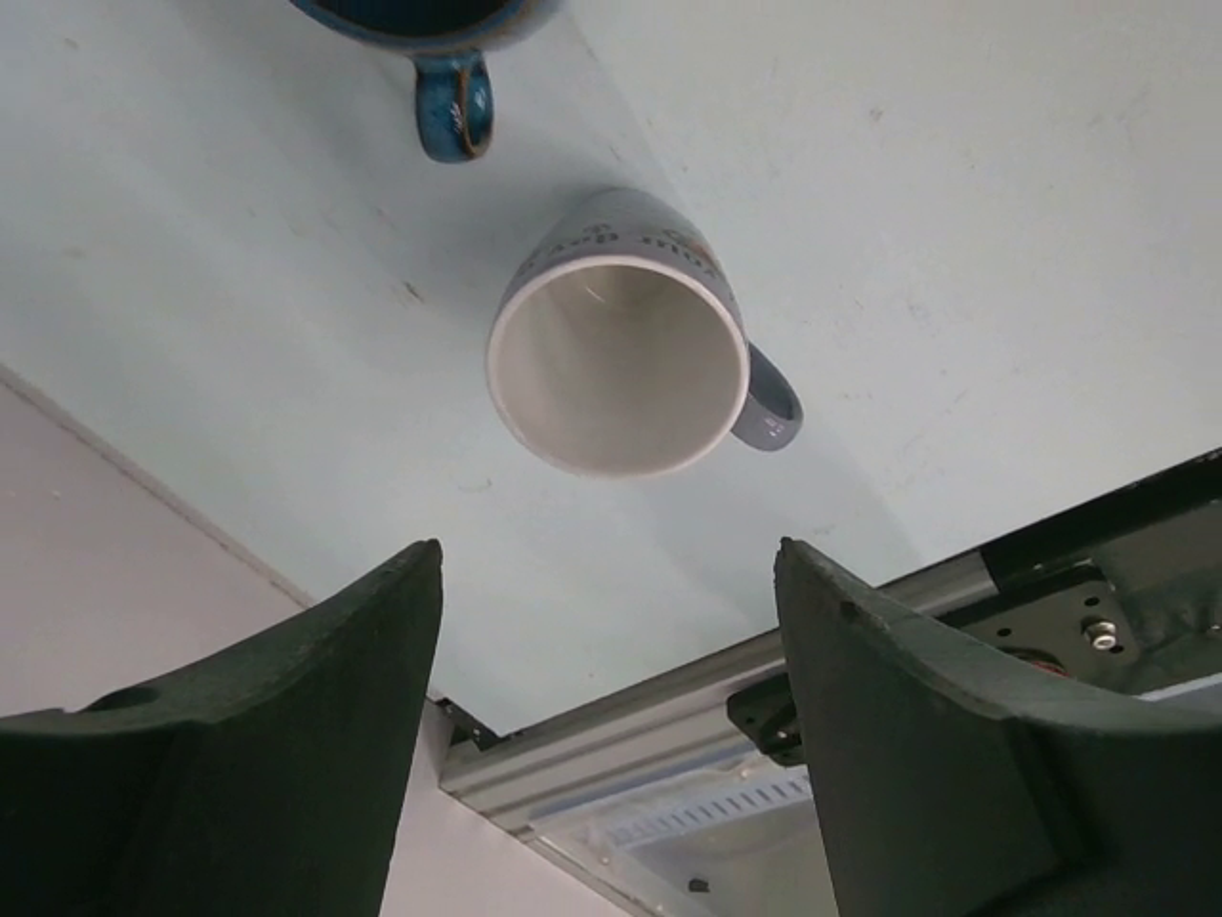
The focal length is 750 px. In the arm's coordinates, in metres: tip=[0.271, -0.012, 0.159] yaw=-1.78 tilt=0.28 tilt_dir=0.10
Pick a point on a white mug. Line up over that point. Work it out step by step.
White mug: pixel (625, 367)
Spot straight below the gripper: (635, 363)
Gap right in the picture: about -0.003 m
Gap up in the picture: about -0.002 m
Picture right, in the arm's axes = (cos(yaw), sin(yaw)) = (cos(-1.78), sin(-1.78)) = (-0.208, -0.978)
Picture up, in the arm's axes = (-sin(yaw), cos(yaw)) = (0.978, -0.208)
Move = gap right * picture right + gap up * picture up = -0.003 * (-0.208, -0.978) + (-0.002) * (0.978, -0.208) = (-0.001, 0.003) m
New position = tip + move = (0.271, -0.012) + (-0.001, 0.003) = (0.270, -0.009) m
Length of the move = sqrt((-0.001)^2 + 0.003^2) = 0.003 m
Lined up before moving (within 0.02 m)? 0.003 < 0.02, so yes
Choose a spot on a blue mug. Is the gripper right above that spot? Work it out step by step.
Blue mug: pixel (443, 37)
Spot straight below the gripper: (635, 363)
Gap right in the picture: about -0.045 m
Gap up in the picture: about 0.082 m
Picture right, in the arm's axes = (cos(yaw), sin(yaw)) = (cos(-1.78), sin(-1.78)) = (-0.208, -0.978)
Picture up, in the arm's axes = (-sin(yaw), cos(yaw)) = (0.978, -0.208)
Move = gap right * picture right + gap up * picture up = -0.045 * (-0.208, -0.978) + 0.082 * (0.978, -0.208) = (0.090, 0.027) m
New position = tip + move = (0.271, -0.012) + (0.090, 0.027) = (0.361, 0.015) m
Length of the move = sqrt(0.090^2 + 0.027^2) = 0.094 m
Lined up (within 0.02 m)? 0.094 >= 0.02, so no
